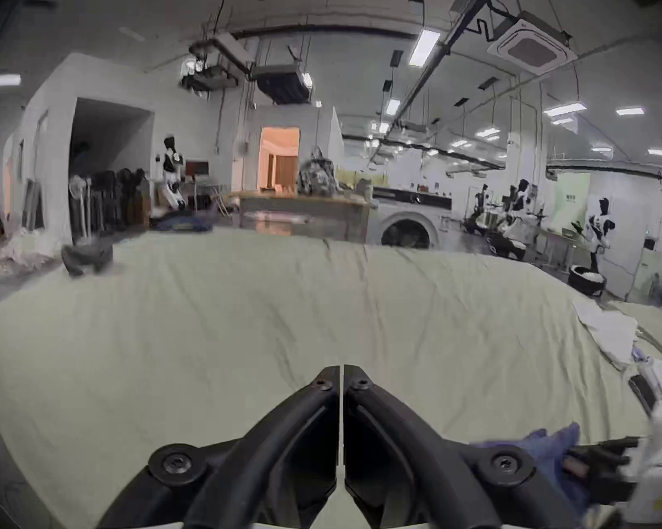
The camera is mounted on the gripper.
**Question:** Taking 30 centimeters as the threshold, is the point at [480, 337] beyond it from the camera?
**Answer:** Yes

